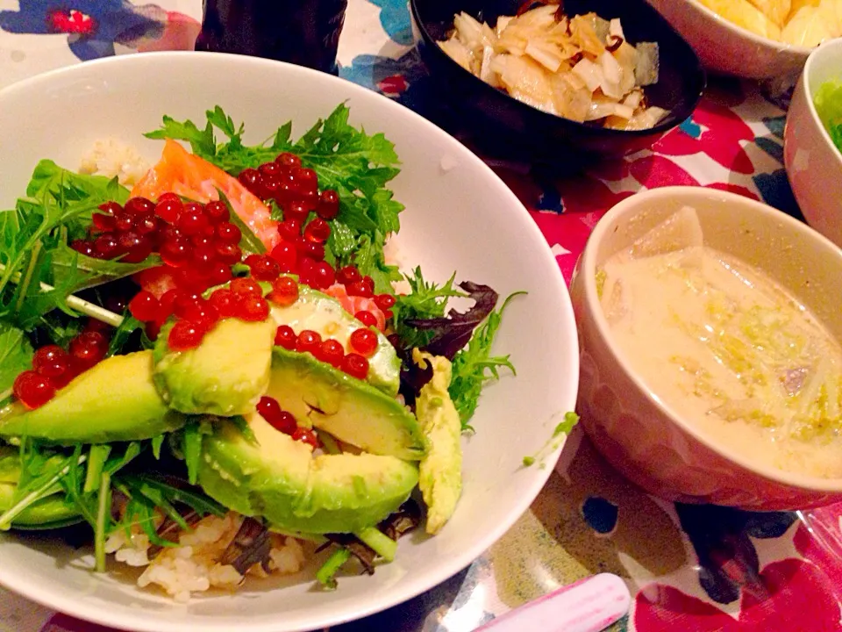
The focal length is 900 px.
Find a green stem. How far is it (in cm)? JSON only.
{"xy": [102, 520], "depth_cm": 24.9}
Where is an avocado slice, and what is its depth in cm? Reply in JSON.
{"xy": [301, 481], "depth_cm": 24.8}
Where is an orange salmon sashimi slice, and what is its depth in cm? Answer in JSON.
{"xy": [205, 188], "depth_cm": 30.5}
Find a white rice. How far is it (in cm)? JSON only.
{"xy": [200, 557], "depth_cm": 26.5}
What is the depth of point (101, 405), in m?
0.247
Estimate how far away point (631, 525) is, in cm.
32.3
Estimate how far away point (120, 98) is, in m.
0.330
